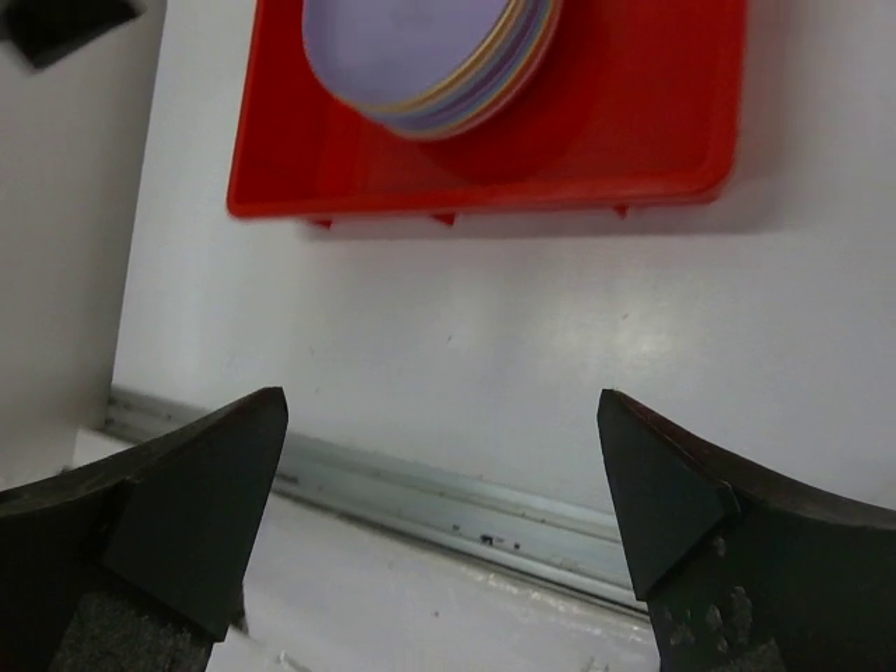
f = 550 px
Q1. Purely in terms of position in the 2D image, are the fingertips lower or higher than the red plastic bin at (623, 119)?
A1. lower

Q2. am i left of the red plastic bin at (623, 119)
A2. yes

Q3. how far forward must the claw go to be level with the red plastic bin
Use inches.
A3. 11.3 in

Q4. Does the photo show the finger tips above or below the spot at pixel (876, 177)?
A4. below

